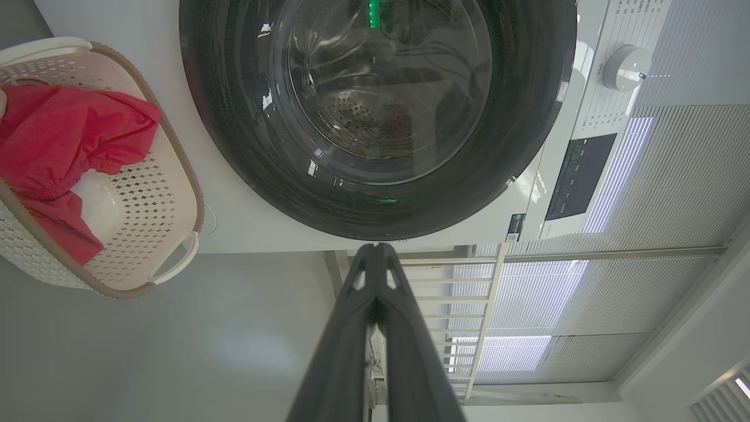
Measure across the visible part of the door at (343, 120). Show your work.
Actual size ≈ 46.3 cm
Opposite edges: (202, 120), (555, 120)
Size in the image = 555 - 202 = 353 px
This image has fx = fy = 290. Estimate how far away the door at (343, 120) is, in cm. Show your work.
Distance from the camera = focal length × actual size / size in the image = 290 × 46.3 / 353 = 38.0 cm
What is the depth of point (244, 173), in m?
0.422
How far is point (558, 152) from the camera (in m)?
0.432
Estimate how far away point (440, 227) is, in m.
0.464
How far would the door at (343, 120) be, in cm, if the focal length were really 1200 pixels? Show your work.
Distance from the camera = focal length × actual size / size in the image = 1200 × 46.3 / 353 = 157.4 cm
